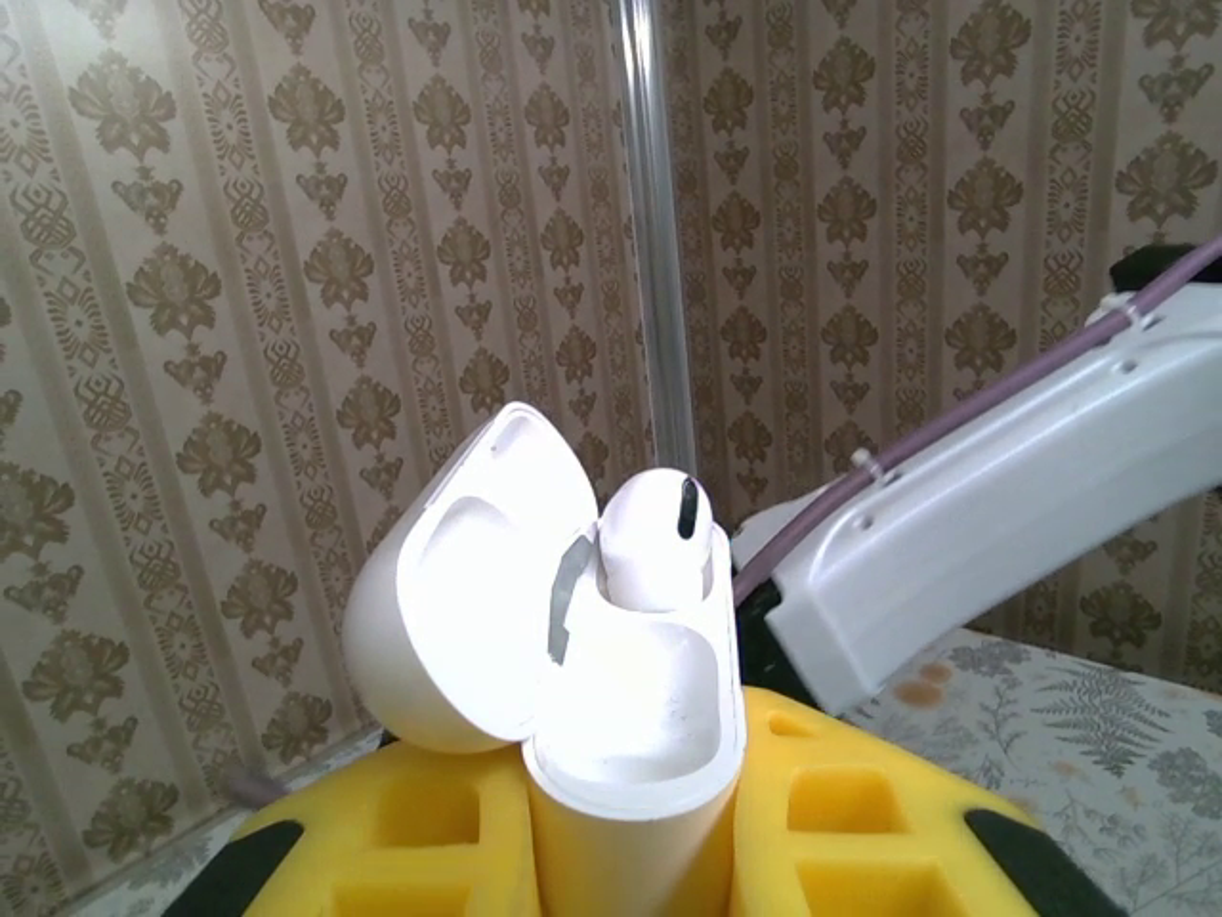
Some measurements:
1. If the earbud at pixel (655, 526) and the lid swapped places, on which side of the lid would the earbud at pixel (655, 526) then be in the image, left or right?
left
2. If the camera image were flipped horizontally, on which side of the lid would the earbud at pixel (655, 526) appear, left or right?
left
